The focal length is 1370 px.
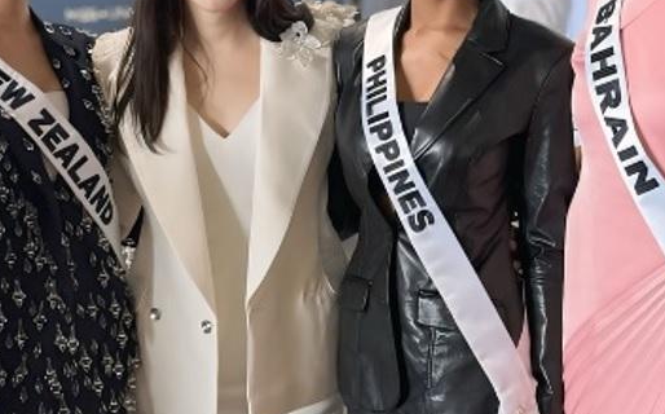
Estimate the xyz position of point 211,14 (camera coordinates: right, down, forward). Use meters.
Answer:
(-0.20, -0.32, 2.26)

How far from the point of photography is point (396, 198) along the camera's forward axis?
6.70 feet

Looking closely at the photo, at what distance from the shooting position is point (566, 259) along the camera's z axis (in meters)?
2.01

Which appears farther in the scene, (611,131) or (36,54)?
(36,54)

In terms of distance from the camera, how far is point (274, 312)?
2.20 m

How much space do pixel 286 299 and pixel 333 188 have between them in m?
0.21

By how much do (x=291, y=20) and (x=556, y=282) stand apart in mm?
625

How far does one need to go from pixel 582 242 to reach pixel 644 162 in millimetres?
184

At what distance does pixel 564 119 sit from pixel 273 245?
49 cm

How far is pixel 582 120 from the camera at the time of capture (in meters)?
1.91

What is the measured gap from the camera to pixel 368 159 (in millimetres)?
2136

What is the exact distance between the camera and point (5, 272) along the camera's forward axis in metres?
2.16

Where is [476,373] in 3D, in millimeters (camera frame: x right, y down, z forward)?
(216, 247, 2071)

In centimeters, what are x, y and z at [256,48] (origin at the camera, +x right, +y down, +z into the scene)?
(-13, -26, 228)

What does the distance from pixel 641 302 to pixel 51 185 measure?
0.93 m

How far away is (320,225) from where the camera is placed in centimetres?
227

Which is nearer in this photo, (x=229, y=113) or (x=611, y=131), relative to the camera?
(x=611, y=131)

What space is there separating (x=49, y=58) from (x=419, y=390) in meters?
0.83

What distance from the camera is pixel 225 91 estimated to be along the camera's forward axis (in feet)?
7.44

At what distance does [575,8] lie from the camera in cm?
629

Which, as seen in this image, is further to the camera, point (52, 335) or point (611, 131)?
point (52, 335)
